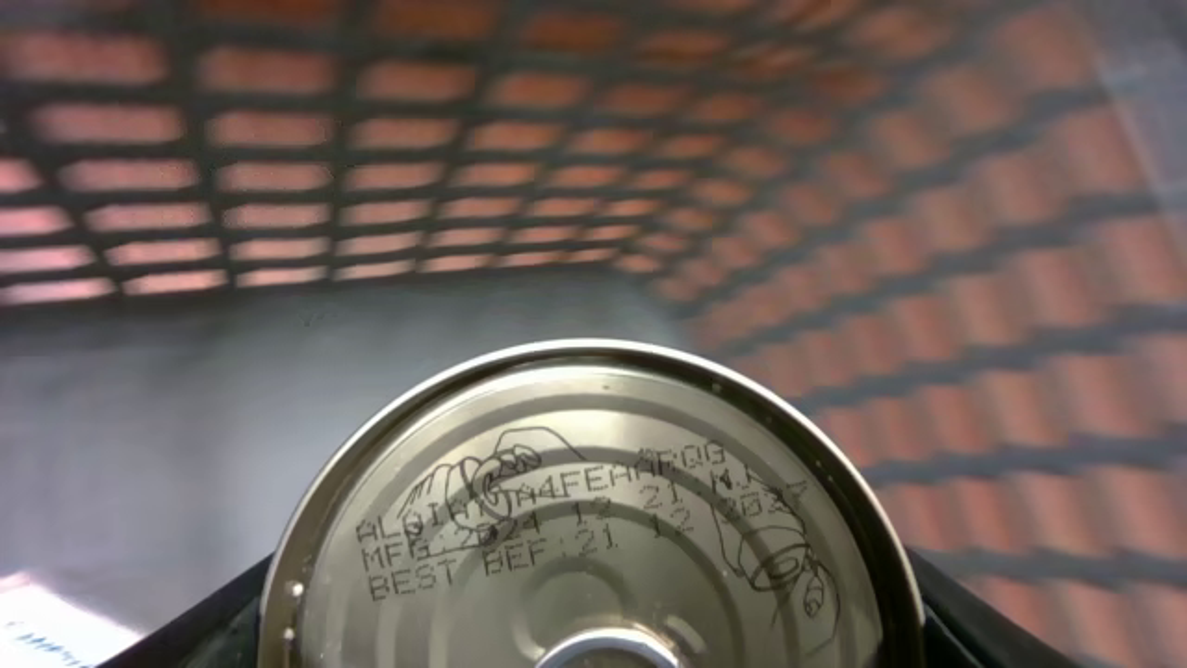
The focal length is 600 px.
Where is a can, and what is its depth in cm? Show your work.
Position in the image: (587, 509)
Edges: (301, 503), (878, 503)
Span in the image = 878 − 301 = 577 px
True span ≈ 6.8 cm
Distance from the camera = focal length × true span ÷ span in the image = 600 × 6.8 ÷ 577 = 7.1 cm
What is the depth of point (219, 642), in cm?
6.2
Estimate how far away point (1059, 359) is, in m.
0.188
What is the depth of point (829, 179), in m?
0.238
